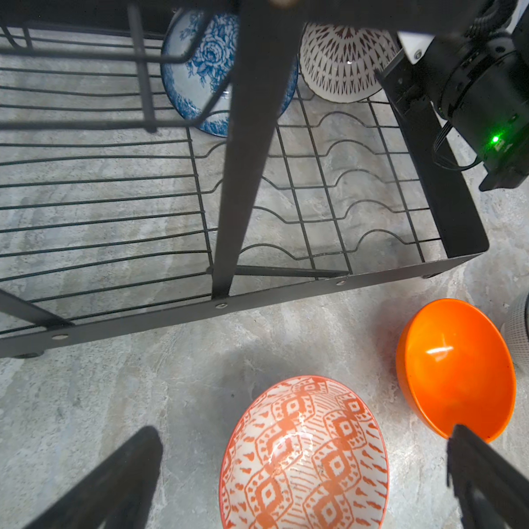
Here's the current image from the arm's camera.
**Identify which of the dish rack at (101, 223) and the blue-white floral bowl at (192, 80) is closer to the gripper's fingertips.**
dish rack

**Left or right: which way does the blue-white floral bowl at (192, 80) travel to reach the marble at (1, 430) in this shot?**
left

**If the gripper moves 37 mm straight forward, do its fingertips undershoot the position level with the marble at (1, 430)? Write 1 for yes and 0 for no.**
1

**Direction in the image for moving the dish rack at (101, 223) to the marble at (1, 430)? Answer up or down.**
down

